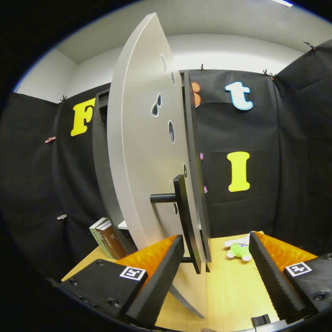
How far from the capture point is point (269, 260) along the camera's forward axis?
6.5 centimetres

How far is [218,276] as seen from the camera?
1.480 feet

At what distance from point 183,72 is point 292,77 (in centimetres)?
73.1

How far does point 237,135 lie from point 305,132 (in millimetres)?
408

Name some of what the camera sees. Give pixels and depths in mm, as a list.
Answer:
- cabinet [100, 156]: 546 mm

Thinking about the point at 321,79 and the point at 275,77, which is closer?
the point at 321,79

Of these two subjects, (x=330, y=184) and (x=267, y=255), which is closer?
(x=267, y=255)

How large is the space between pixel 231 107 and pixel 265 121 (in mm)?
230

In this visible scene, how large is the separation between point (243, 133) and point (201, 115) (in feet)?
0.923

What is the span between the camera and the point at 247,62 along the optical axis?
0.722 metres

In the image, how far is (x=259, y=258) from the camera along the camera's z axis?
80 millimetres

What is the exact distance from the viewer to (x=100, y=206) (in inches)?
37.06

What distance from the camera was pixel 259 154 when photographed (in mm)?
770

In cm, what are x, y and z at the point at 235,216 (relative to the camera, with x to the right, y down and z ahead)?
(42.4, 37.7, 84.4)

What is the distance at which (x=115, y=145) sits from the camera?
0.380 ft

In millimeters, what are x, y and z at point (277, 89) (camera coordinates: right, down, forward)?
(667, -606, 669)

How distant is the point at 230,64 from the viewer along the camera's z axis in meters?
0.755

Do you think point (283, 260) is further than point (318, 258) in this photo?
Yes
